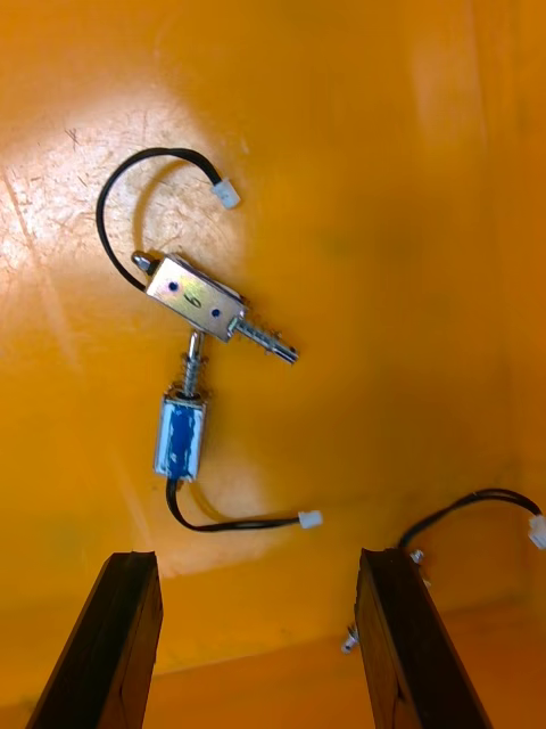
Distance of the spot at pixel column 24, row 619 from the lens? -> ~0.193 metres
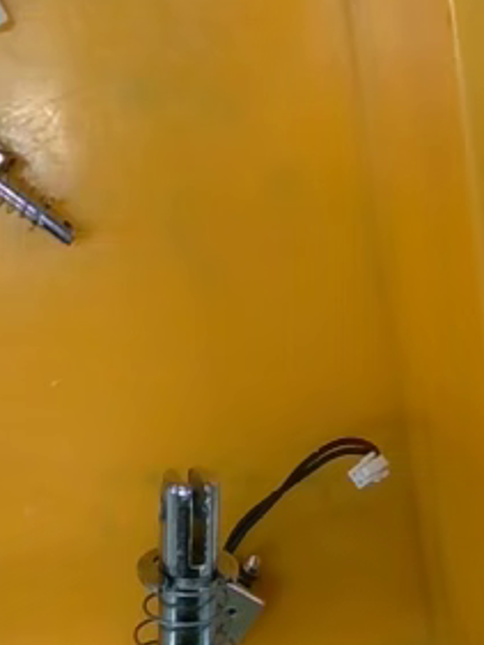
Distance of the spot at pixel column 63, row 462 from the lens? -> ~0.239 metres
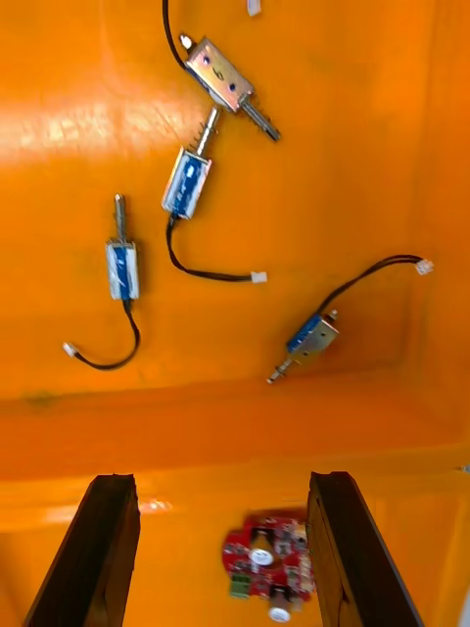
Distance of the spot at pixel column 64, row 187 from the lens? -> ~0.195 metres
